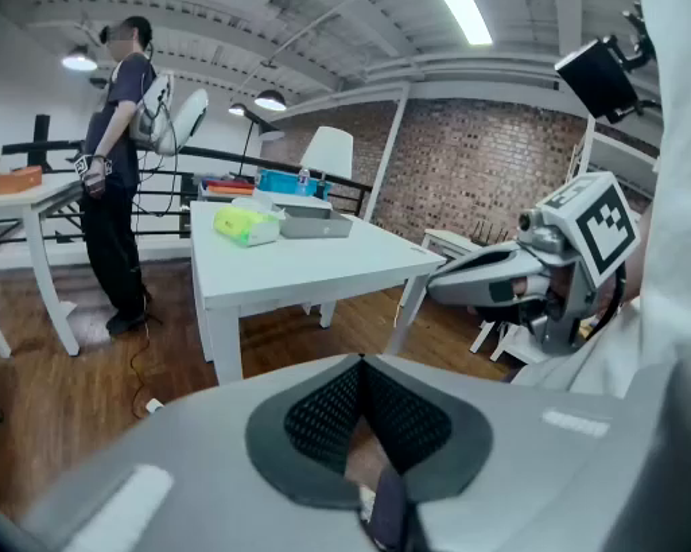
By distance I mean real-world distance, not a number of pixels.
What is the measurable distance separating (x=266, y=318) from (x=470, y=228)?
2119 mm

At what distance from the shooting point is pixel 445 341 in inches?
59.38

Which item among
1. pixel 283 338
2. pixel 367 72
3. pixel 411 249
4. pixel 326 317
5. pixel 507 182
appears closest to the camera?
pixel 411 249

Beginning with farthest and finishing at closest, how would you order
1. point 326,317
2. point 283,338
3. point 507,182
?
point 507,182 → point 326,317 → point 283,338

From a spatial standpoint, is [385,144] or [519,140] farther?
[385,144]

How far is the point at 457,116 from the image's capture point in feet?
5.82

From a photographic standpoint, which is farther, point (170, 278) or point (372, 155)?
point (372, 155)

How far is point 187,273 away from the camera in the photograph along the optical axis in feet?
4.77

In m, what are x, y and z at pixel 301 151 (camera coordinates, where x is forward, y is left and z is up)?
(3.992, 1.026, 2.747)

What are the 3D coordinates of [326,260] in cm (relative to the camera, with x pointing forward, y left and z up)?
(44.1, 4.1, 3.4)

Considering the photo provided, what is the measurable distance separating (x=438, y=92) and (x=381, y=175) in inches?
54.02

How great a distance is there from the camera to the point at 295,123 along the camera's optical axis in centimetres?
411.4

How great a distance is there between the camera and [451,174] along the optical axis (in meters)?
1.96

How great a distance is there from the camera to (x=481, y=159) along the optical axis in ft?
5.60

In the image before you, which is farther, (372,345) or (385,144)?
(385,144)

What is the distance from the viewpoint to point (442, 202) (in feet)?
6.88

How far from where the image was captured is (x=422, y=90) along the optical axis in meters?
1.96

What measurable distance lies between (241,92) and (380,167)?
4.56m

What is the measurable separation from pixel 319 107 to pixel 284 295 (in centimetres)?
476.2

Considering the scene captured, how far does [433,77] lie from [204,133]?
16.404 ft

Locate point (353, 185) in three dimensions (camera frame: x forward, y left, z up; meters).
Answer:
(2.453, -0.095, 1.171)

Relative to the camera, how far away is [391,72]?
188.2cm

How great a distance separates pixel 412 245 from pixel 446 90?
2.56m
